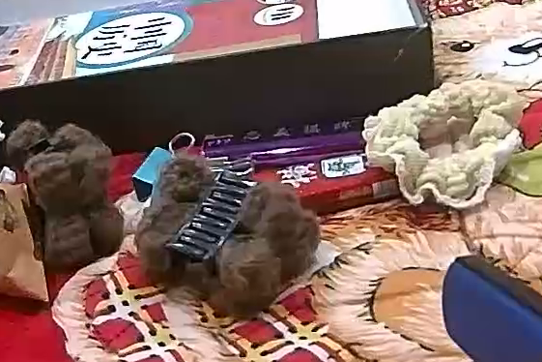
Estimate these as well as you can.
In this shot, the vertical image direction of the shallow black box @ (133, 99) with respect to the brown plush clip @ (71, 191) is up.
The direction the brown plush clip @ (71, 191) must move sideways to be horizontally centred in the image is right.
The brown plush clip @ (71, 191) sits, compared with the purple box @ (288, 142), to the left in the photo.
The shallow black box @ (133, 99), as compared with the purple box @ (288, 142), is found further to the left in the image.
